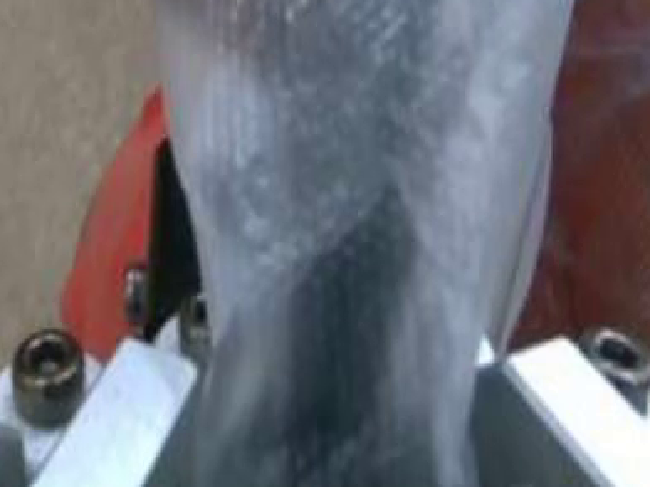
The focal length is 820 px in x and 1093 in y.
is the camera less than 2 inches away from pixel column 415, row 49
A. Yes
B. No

B. No

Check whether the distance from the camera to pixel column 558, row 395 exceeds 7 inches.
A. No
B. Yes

A. No

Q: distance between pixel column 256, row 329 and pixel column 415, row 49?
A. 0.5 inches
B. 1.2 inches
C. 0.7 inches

B. 1.2 inches

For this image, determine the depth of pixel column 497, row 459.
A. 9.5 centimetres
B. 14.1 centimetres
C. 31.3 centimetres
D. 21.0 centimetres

A. 9.5 centimetres

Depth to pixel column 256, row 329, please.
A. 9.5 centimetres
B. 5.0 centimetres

A. 9.5 centimetres

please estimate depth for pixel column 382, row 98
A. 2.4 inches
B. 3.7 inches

B. 3.7 inches

